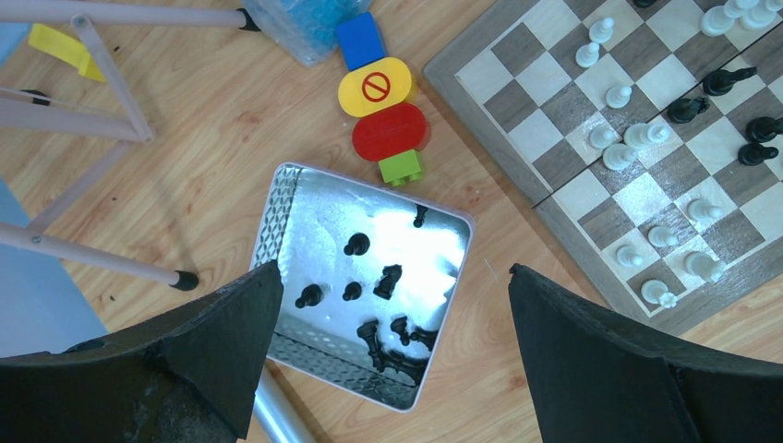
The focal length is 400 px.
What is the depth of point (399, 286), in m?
0.366
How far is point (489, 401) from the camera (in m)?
0.361
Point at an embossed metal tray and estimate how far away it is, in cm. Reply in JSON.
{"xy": [324, 207], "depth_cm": 37.5}
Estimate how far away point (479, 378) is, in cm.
36.1
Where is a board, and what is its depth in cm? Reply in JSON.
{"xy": [510, 80], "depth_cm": 30.9}
